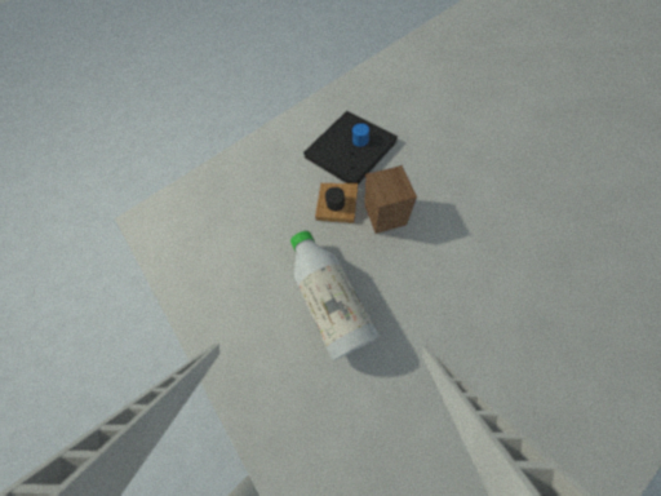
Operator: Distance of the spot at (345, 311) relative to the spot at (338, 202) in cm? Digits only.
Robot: 15.4
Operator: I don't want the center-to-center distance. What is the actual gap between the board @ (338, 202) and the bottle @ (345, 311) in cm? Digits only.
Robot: 3.6
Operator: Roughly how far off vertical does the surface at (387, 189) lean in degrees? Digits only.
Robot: 90
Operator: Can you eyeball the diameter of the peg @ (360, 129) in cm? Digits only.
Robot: 2.5
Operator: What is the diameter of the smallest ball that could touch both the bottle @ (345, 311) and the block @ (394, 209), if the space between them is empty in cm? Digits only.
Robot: 7.0
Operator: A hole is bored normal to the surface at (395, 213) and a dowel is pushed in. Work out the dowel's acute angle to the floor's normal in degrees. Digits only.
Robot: 90
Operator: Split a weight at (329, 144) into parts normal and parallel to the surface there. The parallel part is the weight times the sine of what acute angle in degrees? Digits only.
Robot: 0
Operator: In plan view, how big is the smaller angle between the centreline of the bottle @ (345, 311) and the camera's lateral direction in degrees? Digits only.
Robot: 64
